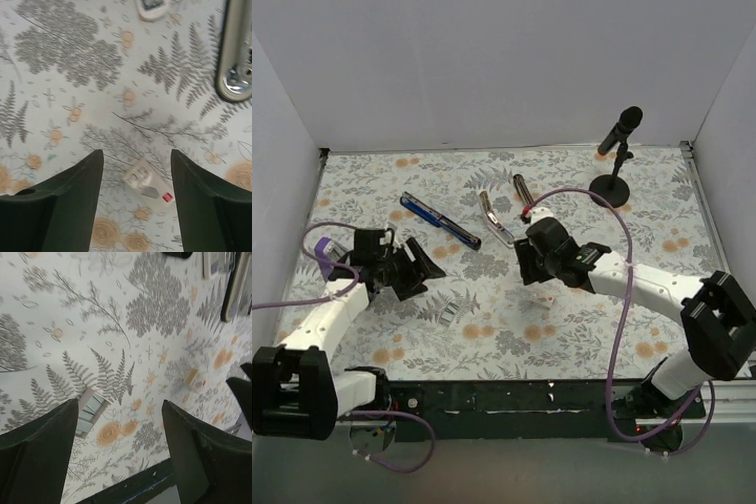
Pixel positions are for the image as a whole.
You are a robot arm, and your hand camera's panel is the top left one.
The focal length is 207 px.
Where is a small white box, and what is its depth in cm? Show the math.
Location: (149, 183)
Endpoints: (133, 167), (168, 206)
Span in pixels = √((168 − 133)² + (206 − 167)²) = 52 px
Real span ≈ 5.5 cm
Distance = focal length × real span ÷ span in pixels = 207 × 5.5 ÷ 52 = 21.9 cm
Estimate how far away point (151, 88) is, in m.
0.21
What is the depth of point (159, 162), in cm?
22.5
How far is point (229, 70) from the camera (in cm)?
19.5
